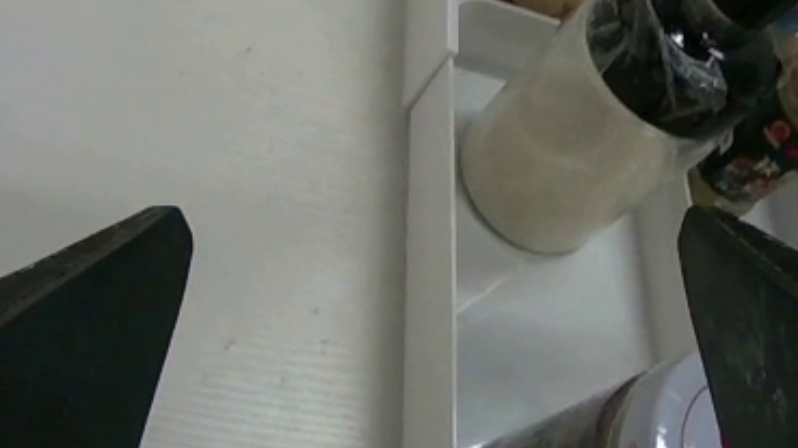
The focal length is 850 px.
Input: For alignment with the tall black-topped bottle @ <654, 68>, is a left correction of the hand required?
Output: No.
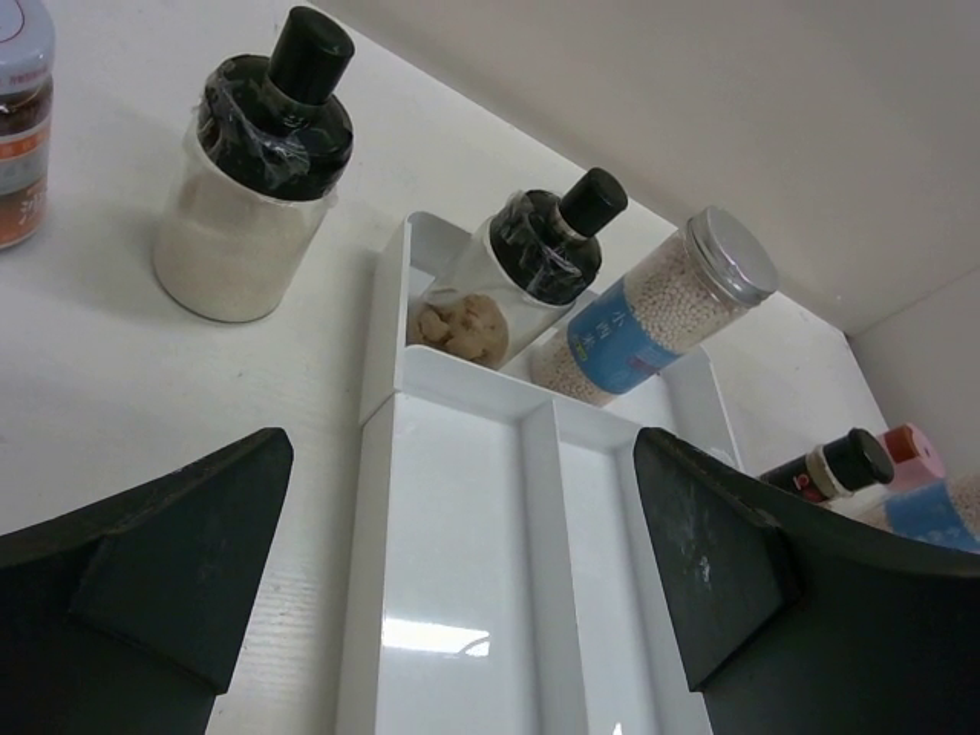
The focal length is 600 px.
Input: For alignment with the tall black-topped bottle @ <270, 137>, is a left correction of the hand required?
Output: Yes.
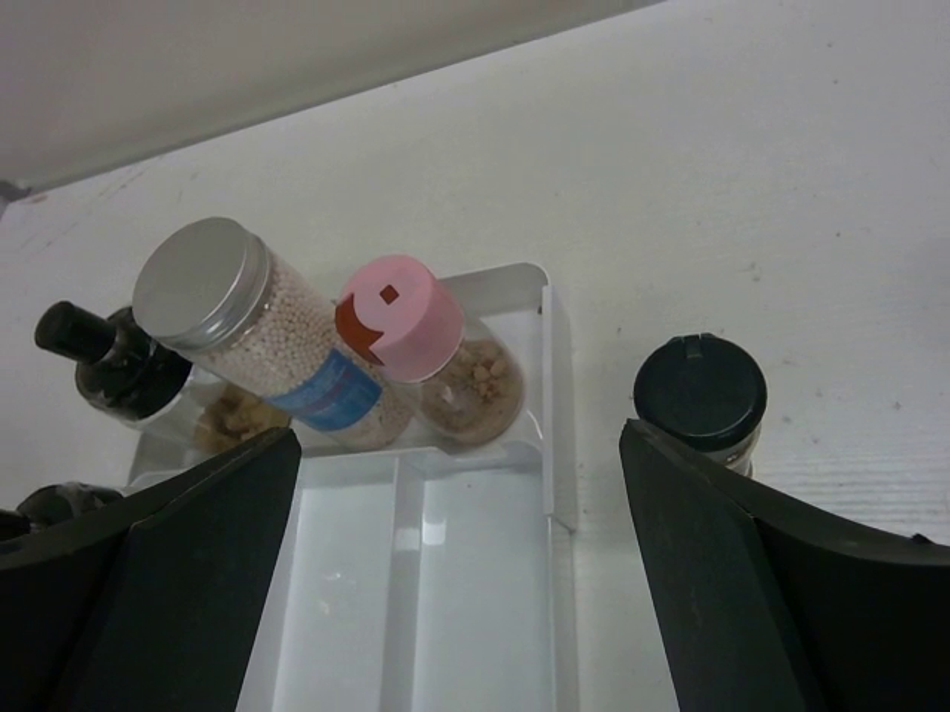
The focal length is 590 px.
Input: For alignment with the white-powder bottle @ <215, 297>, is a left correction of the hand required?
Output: Yes.
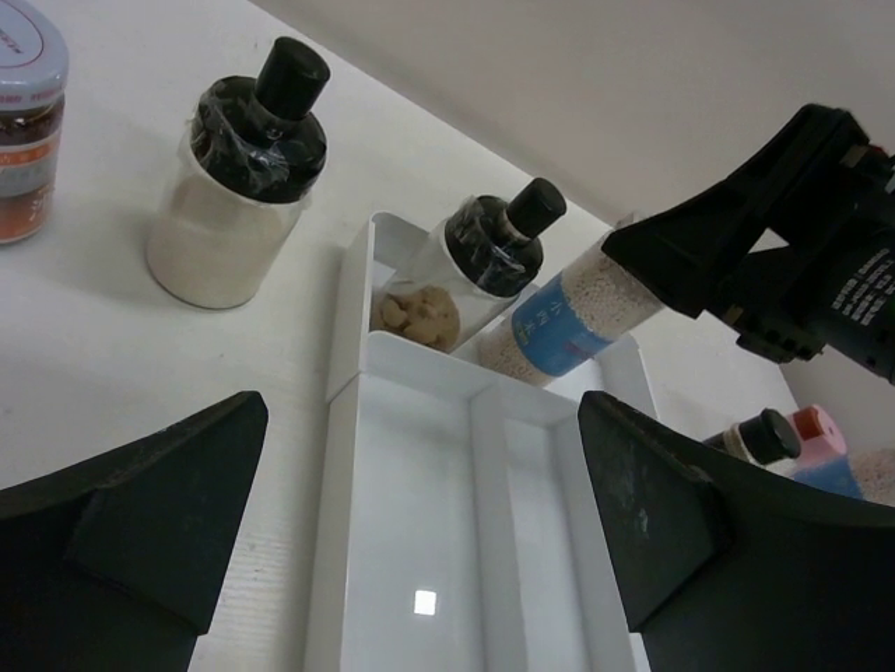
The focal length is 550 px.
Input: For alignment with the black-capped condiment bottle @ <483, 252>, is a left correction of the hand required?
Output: No.
